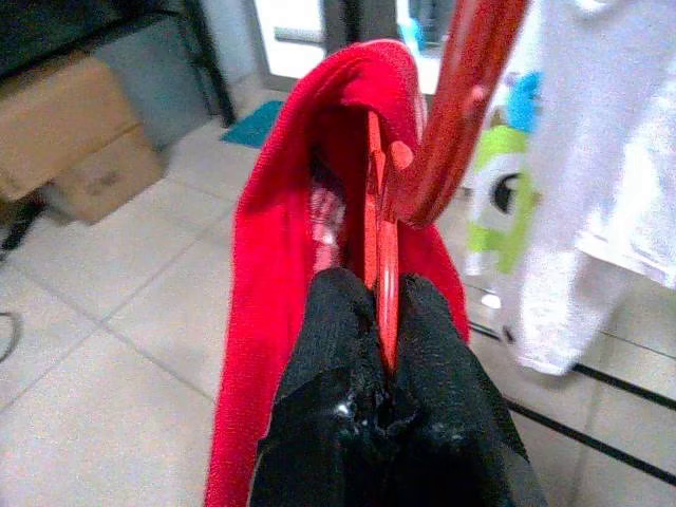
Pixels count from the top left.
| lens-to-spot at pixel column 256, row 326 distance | 13.9 cm |
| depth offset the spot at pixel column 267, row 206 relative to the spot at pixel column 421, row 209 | 8.4 cm |
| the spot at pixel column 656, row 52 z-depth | 34.7 cm |
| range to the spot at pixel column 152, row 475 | 81.2 cm |
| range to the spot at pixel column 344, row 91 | 12.6 cm |
